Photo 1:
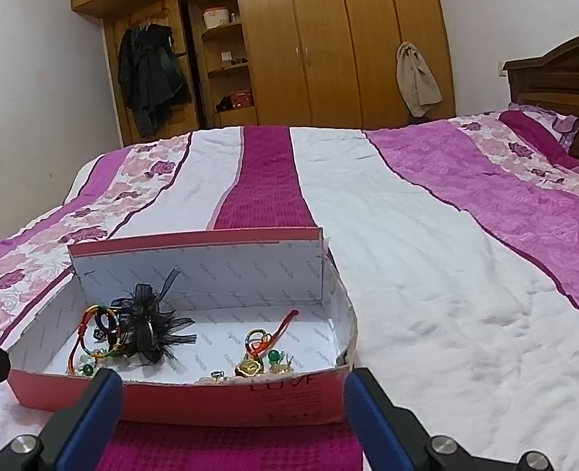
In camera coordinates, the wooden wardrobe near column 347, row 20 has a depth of 2.33 m.
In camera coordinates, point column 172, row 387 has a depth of 0.19 m.
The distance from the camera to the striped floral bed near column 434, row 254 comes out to 0.44 m.
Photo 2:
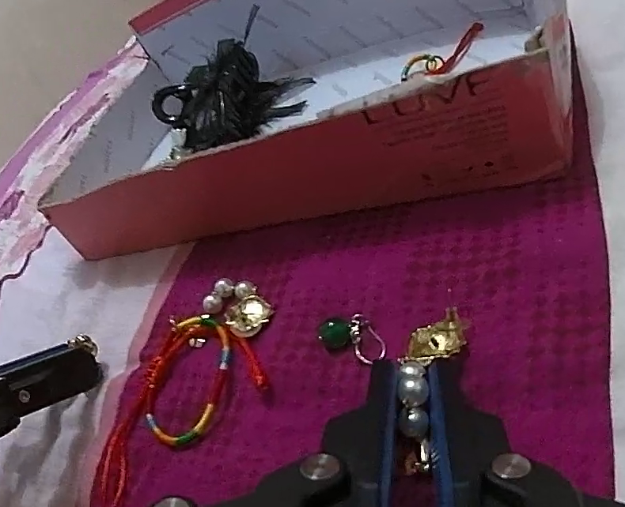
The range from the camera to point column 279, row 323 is 0.16 m.
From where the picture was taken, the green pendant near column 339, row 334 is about 0.15 m away.
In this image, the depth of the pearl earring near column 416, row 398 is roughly 0.10 m.
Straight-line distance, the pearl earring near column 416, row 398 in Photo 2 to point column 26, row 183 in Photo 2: 0.56 m.
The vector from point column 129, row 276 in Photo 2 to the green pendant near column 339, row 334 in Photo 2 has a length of 0.14 m.
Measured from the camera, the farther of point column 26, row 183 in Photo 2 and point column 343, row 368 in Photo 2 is point column 26, row 183 in Photo 2.
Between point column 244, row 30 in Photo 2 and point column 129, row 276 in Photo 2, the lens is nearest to point column 129, row 276 in Photo 2.
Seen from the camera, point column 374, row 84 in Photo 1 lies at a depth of 2.49 m.
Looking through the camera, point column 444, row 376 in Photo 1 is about 0.24 m away.
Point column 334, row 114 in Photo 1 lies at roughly 2.58 m from the camera.
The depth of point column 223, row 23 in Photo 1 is 2.57 m.
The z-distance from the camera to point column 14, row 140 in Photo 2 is 1.54 m.
